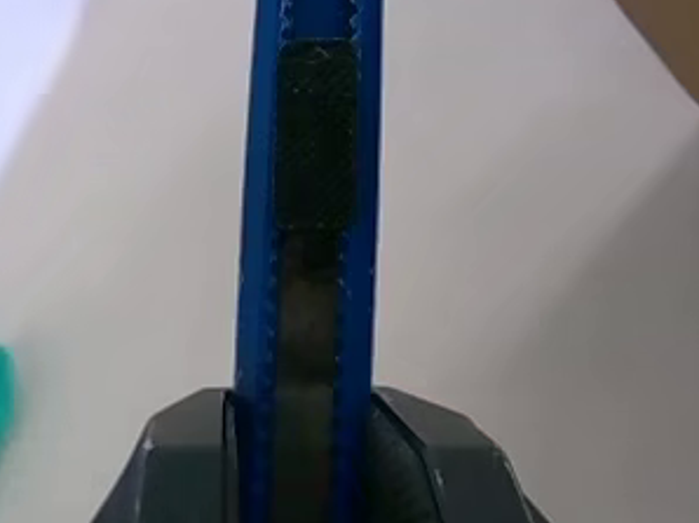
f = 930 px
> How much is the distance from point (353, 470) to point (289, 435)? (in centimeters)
0.7
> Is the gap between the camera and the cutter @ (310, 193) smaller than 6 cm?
No.
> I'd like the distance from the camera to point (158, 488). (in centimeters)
6.9
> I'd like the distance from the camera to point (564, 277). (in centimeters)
24.5
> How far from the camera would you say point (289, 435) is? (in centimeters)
8.7
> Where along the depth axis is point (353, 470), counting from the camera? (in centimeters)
8.7
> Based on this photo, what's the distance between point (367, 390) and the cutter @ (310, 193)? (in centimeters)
2.0
